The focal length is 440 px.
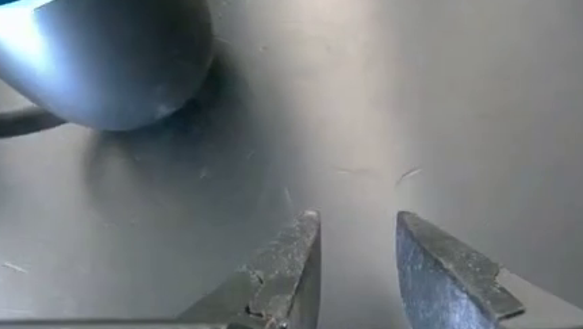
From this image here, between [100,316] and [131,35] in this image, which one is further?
[100,316]

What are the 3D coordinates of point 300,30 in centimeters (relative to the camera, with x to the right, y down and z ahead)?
(0.6, -7.8, 25.4)

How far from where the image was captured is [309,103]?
0.777 ft

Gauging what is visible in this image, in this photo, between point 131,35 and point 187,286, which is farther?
point 187,286

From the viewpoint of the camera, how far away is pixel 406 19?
245mm

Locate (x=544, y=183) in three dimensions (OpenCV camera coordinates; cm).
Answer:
(12.1, 0.9, 20.1)

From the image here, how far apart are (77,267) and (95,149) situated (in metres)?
0.064

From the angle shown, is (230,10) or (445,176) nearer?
(445,176)

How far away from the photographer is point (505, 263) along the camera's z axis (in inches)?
7.57

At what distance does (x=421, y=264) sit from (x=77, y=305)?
195 mm

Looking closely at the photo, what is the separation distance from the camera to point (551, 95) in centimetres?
21.5

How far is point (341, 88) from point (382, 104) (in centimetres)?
2.4

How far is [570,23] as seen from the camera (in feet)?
0.743

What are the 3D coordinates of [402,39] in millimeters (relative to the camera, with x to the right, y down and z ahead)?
(62, -70, 241)

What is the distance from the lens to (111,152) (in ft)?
0.812

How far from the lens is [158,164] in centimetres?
24.0

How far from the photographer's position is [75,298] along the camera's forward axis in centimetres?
22.3

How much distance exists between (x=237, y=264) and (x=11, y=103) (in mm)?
175

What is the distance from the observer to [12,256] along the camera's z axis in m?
0.236

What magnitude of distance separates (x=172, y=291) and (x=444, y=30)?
19.8 cm

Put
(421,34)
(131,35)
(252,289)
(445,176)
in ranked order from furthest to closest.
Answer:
1. (421,34)
2. (445,176)
3. (131,35)
4. (252,289)

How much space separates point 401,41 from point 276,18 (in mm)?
75

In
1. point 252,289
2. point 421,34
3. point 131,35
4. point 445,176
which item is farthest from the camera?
point 421,34
